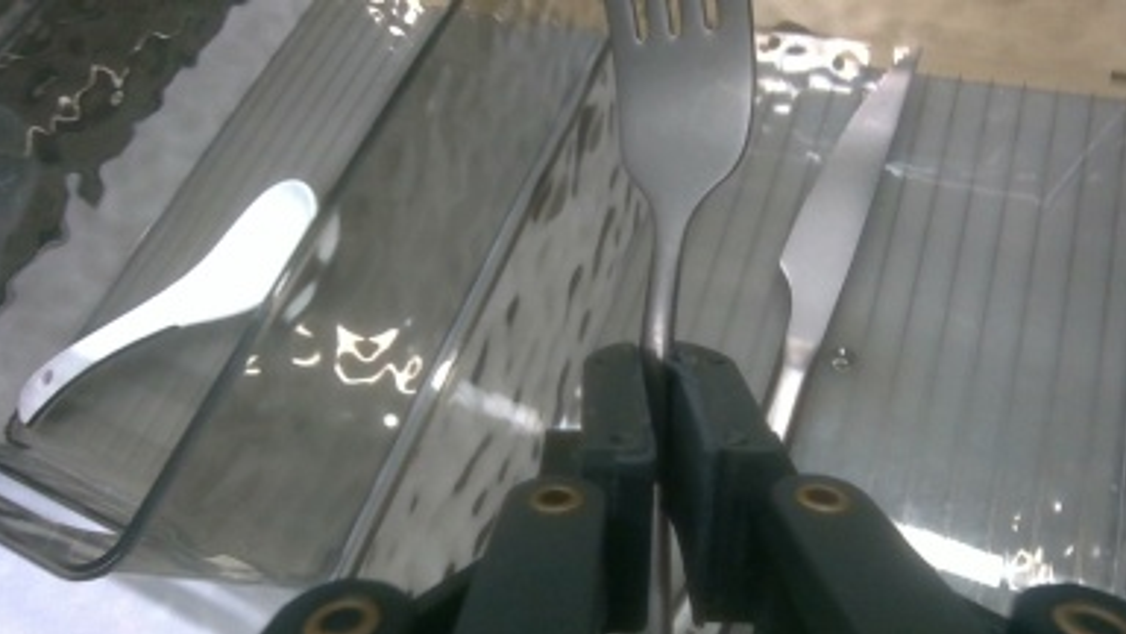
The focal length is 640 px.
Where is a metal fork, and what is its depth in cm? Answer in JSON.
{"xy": [681, 133], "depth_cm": 9.3}
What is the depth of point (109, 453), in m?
0.224
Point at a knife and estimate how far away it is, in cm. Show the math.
Pixel: (840, 206)
Opposite edges: (793, 232), (853, 254)
Apparent size = √((853 − 793)² + (254 − 232)²) = 64 px
True size ≈ 2.0 cm
Distance = focal length × true size ÷ apparent size = 640 × 2.0 ÷ 64 = 20.0 cm
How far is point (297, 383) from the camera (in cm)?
15.5
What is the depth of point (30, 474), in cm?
22.6
